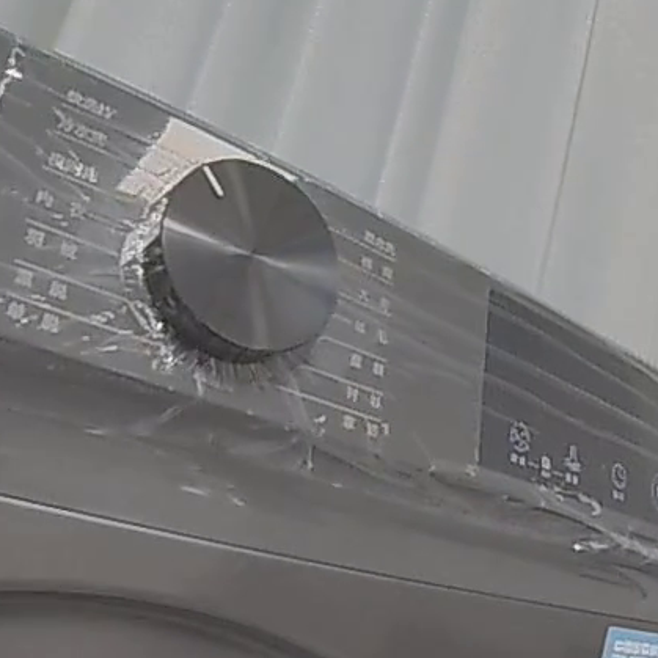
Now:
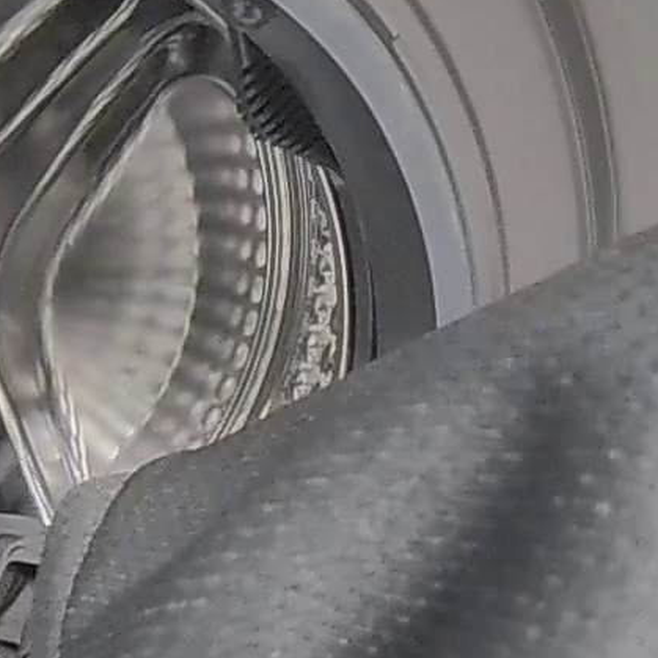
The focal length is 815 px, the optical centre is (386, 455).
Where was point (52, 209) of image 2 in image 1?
out of view
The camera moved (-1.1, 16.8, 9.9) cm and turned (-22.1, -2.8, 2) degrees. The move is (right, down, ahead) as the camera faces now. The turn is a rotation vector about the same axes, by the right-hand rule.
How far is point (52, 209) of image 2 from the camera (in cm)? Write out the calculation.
Same point in image 1: out of view, so can't triangulate
Estimated depth: about 45.4 cm
